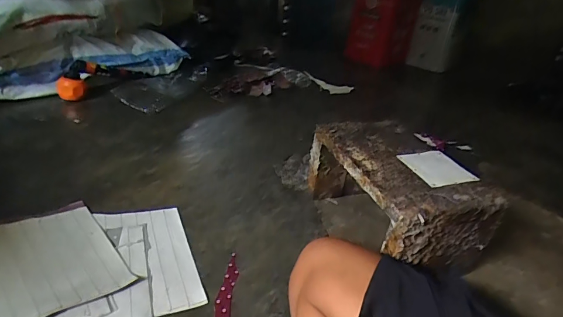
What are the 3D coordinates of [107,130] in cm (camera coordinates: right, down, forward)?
(-49.1, -8.0, 104.7)

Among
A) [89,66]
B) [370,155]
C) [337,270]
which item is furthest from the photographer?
[89,66]

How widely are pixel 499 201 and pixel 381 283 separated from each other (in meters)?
0.292

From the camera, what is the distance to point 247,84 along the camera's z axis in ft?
4.467

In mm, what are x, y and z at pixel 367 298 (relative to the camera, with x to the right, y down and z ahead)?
(95, 156, 413)

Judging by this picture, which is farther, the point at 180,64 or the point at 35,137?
the point at 180,64

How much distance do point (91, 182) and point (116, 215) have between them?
0.167m

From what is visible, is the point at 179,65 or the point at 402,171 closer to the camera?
the point at 402,171

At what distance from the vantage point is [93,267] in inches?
23.67

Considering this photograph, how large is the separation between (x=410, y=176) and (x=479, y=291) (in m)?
0.225

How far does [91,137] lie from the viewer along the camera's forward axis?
0.999 m

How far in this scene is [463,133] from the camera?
1.420 meters

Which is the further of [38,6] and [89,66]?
[89,66]

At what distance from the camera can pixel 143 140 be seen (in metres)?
1.010

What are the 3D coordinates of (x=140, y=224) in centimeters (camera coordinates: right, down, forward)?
(-26.5, 12.4, 69.7)

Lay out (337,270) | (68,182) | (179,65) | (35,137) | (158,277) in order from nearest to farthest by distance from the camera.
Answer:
(337,270)
(158,277)
(68,182)
(35,137)
(179,65)

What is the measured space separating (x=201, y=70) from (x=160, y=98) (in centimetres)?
22.1

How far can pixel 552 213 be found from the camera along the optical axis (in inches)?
33.96

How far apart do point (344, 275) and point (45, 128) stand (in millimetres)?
943

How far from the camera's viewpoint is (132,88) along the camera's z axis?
1194 mm

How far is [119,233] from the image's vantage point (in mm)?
670

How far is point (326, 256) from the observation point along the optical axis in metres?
0.475

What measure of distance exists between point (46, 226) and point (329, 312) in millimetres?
536
